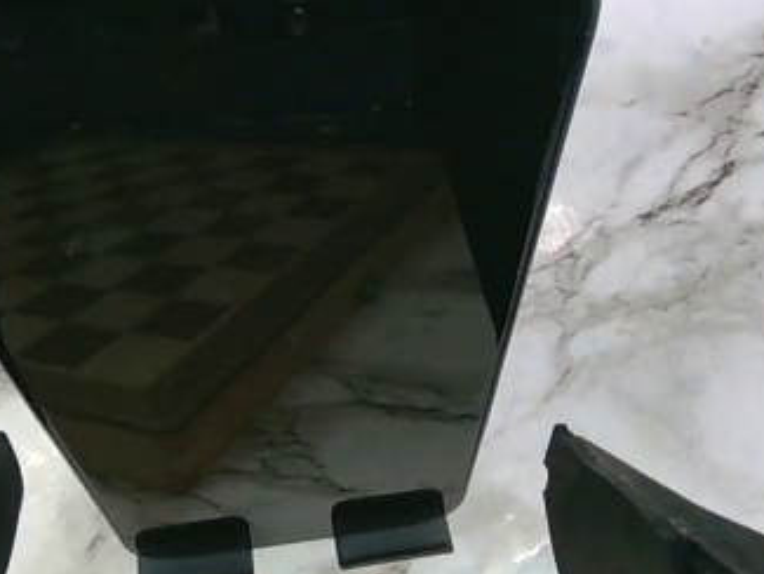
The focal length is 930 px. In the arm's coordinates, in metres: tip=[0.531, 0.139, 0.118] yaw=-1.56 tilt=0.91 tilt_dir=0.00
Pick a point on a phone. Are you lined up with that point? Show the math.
Phone: at (219, 158)
Spot straight below the gripper: (280, 457)
Error right in the picture ~ -0.005 m
Error up in the picture ~ 0.036 m
Picture right, in the arm's axes = (cos(yaw), sin(yaw)) = (cos(-1.56), sin(-1.56)) = (0.011, -1.000)
Picture up, in the arm's axes = (-sin(yaw), cos(yaw)) = (1.000, 0.011)
Move = error right * picture right + error up * picture up = -0.005 * (0.011, -1.000) + 0.036 * (1.000, 0.011) = (0.036, 0.005) m
Goal = tip + move = (0.531, 0.139) + (0.036, 0.005) = (0.567, 0.144) m
Length of the move = sqrt(0.036**2 + 0.005**2) = 0.036 m
Lined up (within 0.02 m)? 0.036 >= 0.02, so no
